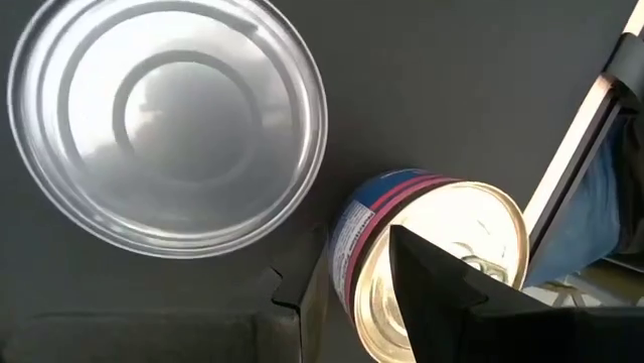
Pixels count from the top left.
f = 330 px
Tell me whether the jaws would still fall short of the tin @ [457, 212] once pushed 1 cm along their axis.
Yes.
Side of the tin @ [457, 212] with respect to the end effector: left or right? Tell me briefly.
To line up with the tin @ [457, 212], the gripper must shift right.
